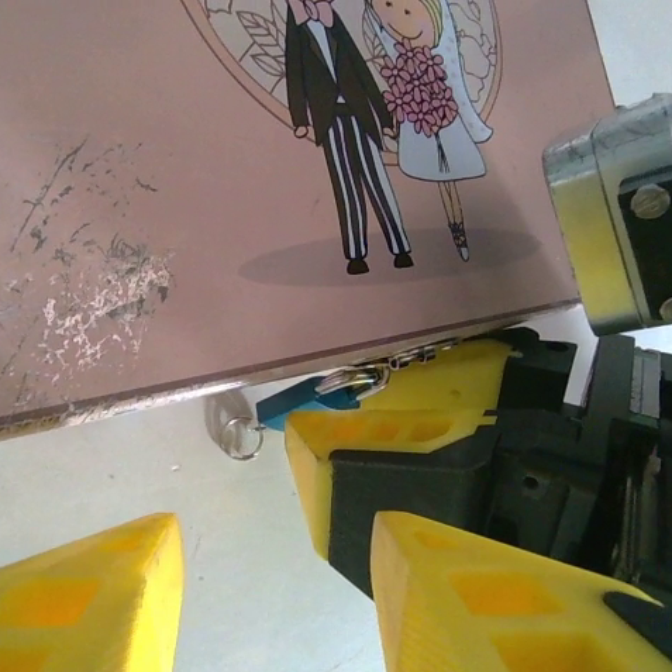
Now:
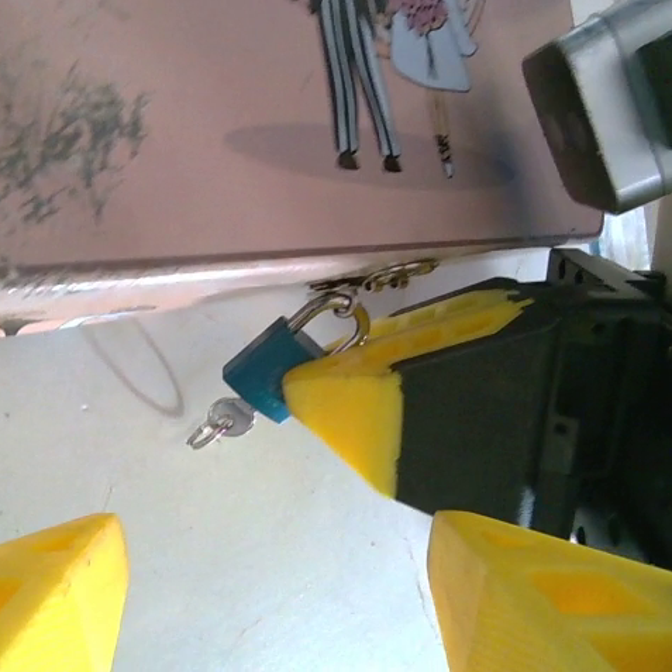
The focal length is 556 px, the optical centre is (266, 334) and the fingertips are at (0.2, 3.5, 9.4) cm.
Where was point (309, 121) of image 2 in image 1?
[318, 239]
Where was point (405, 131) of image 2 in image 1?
[415, 227]
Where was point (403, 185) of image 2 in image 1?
[415, 277]
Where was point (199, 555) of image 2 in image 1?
[280, 599]
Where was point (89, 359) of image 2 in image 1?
[177, 426]
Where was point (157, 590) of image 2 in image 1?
[242, 631]
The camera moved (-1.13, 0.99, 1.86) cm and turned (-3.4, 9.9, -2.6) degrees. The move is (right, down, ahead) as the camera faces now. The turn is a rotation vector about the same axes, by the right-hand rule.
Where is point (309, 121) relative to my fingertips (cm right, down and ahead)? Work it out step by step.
Match in image 1: (318, 239)
Lens distortion: small
With the camera's turn undone = (318, 239) rotated by (3.4, -9.9, 2.6) degrees = (227, 205)
Disparity in y = 205 - 121 = 84 px
Pixels from centre = 205 - 334 = -129 px
Depth = (focal length * move down - pixels from centre * move ahead) / disparity = (556 * 0.99 - (-129) * 1.86) / 84 = (550.44 - (-239.94)) / 84 = 790.38 / 84 = 9.4 cm
Right of the camera = (x - centre x) * depth / focal length = (309 - 266) * 9.4 / 556 = 0.7 cm
Down from the camera = (y - centre y) * depth / focal length = (121 - 334) * 9.4 / 556 = -3.6 cm
Offset = (right, down, depth) - fingertips = (0.7, -3.6, 9.4) - (0.2, 3.5, 9.4) = (0.5, -7.1, 0.0) cm
Between the fingers? no
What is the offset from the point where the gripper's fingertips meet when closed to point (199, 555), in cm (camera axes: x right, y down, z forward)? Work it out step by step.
Match in image 1: (280, 599)
Lens distortion: small
With the camera's turn undone = (280, 599) rotated by (3.4, -9.9, 2.6) degrees = (173, 561)
Disparity in x = 173 - 199 = -26 px
Pixels from centre = 173 - 266 = -93 px
Depth = (focal length * move right - pixels from centre * move ahead) / disparity = (556 * (-1.13) - (-93) * 1.86) / (-26) = (-628.28 - (-172.98)) / (-26) = -455.3 / (-26) = 17.5 cm
Right of the camera = (x - centre x) * depth / focal length = (199 - 266) * 17.5 / 556 = -2.1 cm
Down from the camera = (y - centre y) * depth / focal length = (555 - 334) * 17.5 / 556 = 7.0 cm
Offset = (right, down, depth) - fingertips = (-2.1, 7.0, 17.5) - (0.2, 3.5, 9.4) = (-2.3, 3.5, 8.1) cm
Between the fingers? no
